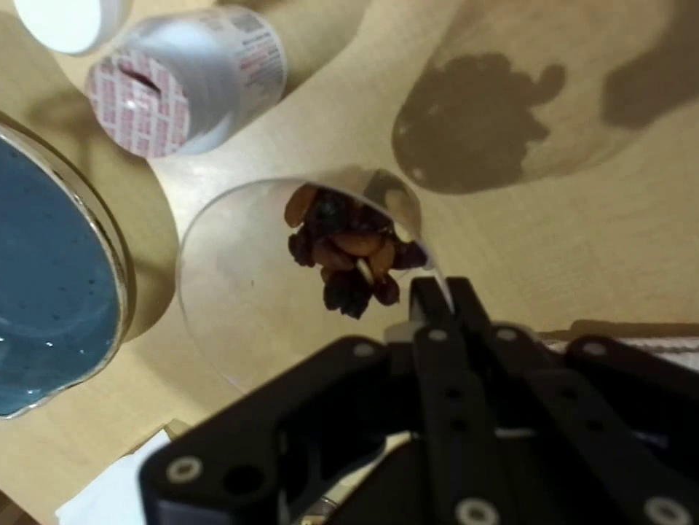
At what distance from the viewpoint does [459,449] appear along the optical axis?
0.08 m

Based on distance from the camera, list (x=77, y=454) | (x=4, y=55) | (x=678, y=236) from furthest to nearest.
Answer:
(x=77, y=454)
(x=4, y=55)
(x=678, y=236)

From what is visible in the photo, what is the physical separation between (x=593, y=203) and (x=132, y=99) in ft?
0.67

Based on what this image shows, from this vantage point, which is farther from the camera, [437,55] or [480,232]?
[480,232]

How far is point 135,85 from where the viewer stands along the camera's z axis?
0.18 m

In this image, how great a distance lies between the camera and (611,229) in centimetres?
25.6

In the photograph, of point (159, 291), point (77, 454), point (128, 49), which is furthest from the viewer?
point (77, 454)

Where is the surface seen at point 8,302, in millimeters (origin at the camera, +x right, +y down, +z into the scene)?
(-218, 26, 341)

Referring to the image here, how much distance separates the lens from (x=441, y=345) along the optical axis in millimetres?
123

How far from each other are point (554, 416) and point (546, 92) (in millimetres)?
181

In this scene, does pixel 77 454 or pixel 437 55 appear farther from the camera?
pixel 77 454

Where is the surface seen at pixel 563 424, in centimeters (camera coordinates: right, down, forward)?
(3.6, 2.7, 9.0)

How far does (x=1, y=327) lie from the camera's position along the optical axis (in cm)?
34.9

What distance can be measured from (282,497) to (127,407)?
1.098 feet

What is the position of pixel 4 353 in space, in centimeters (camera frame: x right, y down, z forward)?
(-22.5, 5.9, 34.9)

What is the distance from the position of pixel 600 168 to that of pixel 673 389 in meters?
0.16

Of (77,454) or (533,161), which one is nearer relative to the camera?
(533,161)

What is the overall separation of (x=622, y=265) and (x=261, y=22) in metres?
0.20

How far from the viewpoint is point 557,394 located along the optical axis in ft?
0.32

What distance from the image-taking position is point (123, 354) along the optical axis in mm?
360

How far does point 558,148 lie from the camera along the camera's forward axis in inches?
9.60

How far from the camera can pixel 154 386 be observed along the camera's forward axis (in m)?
0.37

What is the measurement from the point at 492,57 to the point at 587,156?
0.06 metres
